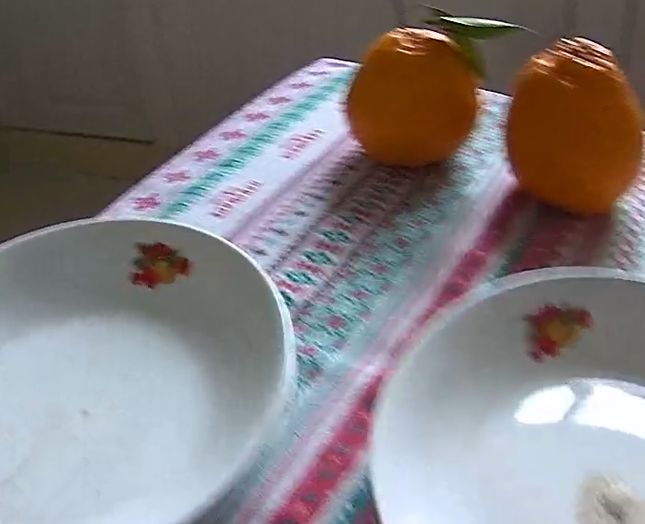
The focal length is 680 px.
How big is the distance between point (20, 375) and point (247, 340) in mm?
104

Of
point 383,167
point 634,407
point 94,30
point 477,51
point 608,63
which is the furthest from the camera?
point 94,30

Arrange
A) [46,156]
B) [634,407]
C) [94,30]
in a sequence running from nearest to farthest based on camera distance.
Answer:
[634,407] < [94,30] < [46,156]

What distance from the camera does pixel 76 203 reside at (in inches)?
59.01

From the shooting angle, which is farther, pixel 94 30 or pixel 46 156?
pixel 46 156

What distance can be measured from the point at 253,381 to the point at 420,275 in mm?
114

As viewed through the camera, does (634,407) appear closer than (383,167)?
Yes

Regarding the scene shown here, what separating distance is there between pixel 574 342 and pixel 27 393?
0.230 m

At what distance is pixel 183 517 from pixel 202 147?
11.78 inches

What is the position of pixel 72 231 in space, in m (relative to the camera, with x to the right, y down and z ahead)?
(-0.114, -0.017, 0.302)

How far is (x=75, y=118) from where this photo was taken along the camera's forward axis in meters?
1.521

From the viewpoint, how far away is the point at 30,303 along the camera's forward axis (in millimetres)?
297

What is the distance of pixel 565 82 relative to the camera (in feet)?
1.055

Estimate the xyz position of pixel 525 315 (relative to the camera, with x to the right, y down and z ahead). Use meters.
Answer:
(0.081, 0.019, 0.265)

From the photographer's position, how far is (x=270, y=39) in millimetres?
1183

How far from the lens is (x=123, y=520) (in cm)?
21.3

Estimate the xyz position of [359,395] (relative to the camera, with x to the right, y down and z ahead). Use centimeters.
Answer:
(1.5, 5.2, 26.6)

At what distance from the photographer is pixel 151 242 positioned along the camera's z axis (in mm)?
299

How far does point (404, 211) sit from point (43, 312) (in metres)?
0.193

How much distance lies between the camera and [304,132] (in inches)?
17.51

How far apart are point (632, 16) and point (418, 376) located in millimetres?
860

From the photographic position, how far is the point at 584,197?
34.3 centimetres

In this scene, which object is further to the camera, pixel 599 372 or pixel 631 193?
pixel 631 193
